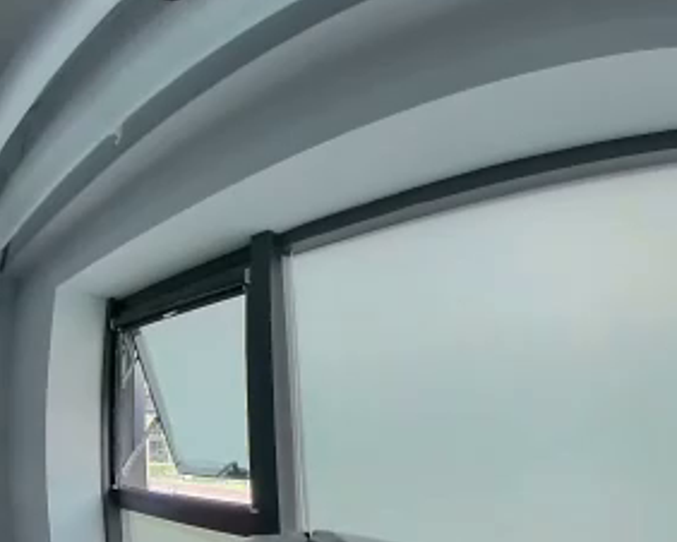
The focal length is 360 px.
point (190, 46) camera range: 28.0 in
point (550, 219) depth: 33.3 in
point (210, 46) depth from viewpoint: 28.4 in
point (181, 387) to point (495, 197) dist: 51.2 in
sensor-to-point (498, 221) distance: 35.4 in
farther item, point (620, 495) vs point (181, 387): point (181, 387)
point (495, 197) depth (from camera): 36.1 in
